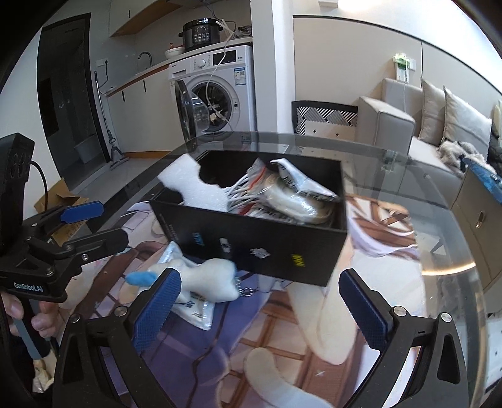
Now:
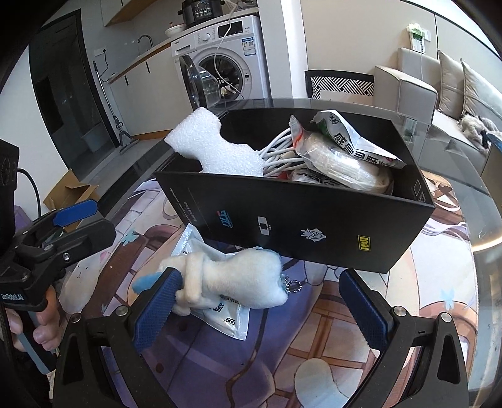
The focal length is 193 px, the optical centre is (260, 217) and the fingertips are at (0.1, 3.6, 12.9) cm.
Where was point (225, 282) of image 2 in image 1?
[196, 283]
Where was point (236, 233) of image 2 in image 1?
[205, 249]
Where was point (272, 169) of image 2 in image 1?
[237, 202]
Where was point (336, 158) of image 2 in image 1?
[283, 196]
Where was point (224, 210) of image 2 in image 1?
[198, 232]
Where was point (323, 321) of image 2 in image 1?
[268, 319]
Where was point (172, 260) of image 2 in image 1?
[158, 267]
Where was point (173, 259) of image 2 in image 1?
[158, 266]
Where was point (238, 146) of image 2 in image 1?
[210, 186]
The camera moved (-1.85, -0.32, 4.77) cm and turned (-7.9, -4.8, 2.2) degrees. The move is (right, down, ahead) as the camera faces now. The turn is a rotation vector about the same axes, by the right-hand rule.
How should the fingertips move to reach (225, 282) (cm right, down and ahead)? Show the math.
Match in image 1: (196, 283)
Lens distortion: too large to triangulate
Depth by eye ≈ 10.5 cm
Right of the camera ≈ -2.0 cm
Down from the camera ≈ 3.7 cm
From the fingertips = (right, down, depth) − fingertips = (-2.0, 3.7, 10.5) − (0.1, 3.6, 12.9) = (-2.1, 0.1, -2.4) cm
If I closed now, would that point be between the fingertips? maybe
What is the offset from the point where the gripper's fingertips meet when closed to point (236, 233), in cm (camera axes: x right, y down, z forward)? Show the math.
Match in image 1: (205, 249)
Lens distortion: small
Without the rotation = (205, 249) rotated by (7.9, 4.8, -2.2) degrees = (223, 223)
Disparity in x = 223 − 236 = -13 px
Pixels from centre = 223 − 260 = -37 px
Depth = (focal length × move right − pixels from centre × move ahead) ÷ disparity = (193 × (-1.85) − (-37) × 4.77) ÷ (-13) = (-357.05 − (-176.49)) ÷ (-13) = -180.56 ÷ (-13) = 13.9 cm
Right of the camera = (x − centre x) × depth ÷ focal length = (236 − 260) × 13.9 ÷ 193 = -1.7 cm
Down from the camera = (y − centre y) × depth ÷ focal length = (233 − 217) × 13.9 ÷ 193 = 1.2 cm
From the fingertips = (right, down, depth) − fingertips = (-1.7, 1.2, 13.9) − (0.1, 3.6, 12.9) = (-1.8, -2.4, 1.0) cm
If I closed now, would that point be between the fingertips? no
